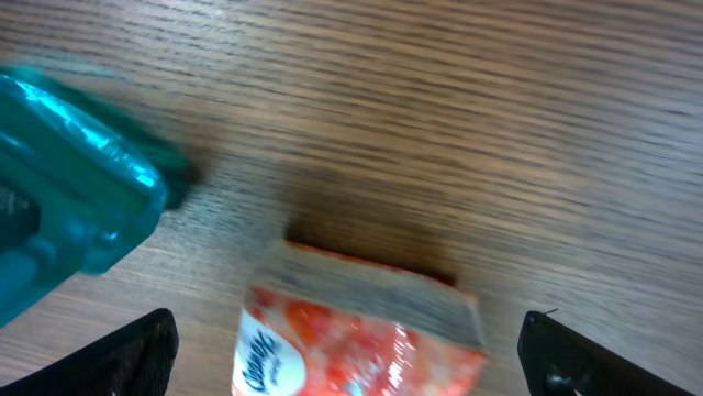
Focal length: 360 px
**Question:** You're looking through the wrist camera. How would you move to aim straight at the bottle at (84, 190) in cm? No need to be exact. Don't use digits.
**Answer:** eight centimetres left, three centimetres up

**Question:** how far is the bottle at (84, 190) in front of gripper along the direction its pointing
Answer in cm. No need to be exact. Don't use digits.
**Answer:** two centimetres

